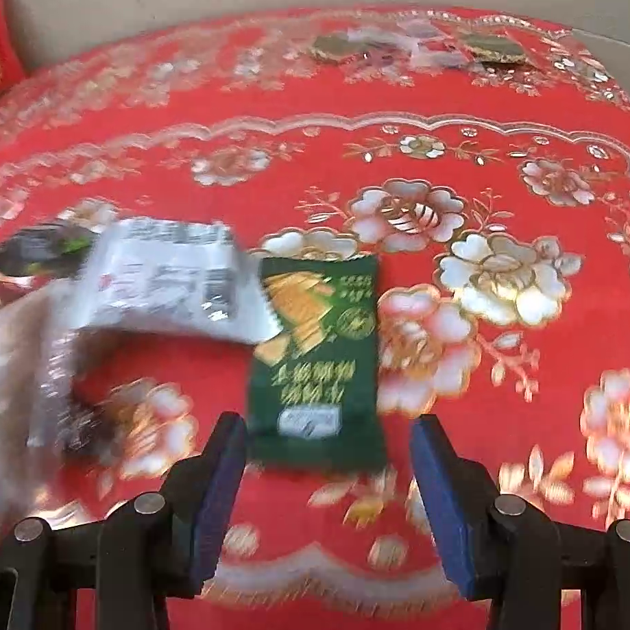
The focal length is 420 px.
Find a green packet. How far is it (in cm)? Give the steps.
Pixel: (315, 376)
Opposite edges: (252, 365), (376, 363)
Apparent size = √((376 − 252)² + (365 − 363)²) = 124 px
Actual size ≈ 4.7 cm
Distance = focal length × actual size ÷ apparent size = 420 × 4.7 ÷ 124 = 15.9 cm
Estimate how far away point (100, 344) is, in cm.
16.8
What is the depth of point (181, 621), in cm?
11.6
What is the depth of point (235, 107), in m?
0.284
